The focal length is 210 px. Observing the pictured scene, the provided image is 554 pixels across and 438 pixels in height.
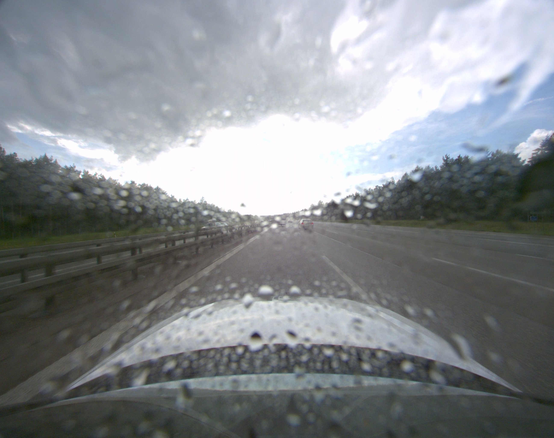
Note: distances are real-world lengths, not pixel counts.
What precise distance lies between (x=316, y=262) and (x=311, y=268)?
2.92 ft

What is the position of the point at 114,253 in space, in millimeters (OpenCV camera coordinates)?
(-3861, 818, 4809)

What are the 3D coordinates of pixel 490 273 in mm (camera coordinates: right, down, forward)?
(5553, 1444, 5483)

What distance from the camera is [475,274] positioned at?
17.5 ft

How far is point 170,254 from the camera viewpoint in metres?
6.69

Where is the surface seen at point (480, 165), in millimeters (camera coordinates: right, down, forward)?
(42348, -10871, 43906)

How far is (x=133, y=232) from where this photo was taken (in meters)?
49.3

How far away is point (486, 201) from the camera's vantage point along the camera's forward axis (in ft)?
117

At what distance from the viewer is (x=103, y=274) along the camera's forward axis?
4.19 m

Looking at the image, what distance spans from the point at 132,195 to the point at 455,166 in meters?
83.1

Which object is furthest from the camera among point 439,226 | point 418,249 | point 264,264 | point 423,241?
point 439,226

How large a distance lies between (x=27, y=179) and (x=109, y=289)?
2159 inches

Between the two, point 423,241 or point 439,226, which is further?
point 439,226

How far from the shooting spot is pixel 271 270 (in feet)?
20.0

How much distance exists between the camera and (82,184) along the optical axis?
4668 cm

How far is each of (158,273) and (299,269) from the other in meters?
4.19

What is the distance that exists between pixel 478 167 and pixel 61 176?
88.2 m

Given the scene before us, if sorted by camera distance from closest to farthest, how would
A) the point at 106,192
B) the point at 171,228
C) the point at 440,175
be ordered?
the point at 440,175 < the point at 106,192 < the point at 171,228

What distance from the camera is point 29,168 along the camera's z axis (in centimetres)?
3783

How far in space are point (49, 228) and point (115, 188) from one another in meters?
17.6

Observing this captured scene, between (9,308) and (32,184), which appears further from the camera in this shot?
(32,184)

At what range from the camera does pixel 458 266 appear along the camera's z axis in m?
6.25

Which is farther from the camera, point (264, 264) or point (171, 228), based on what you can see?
point (171, 228)
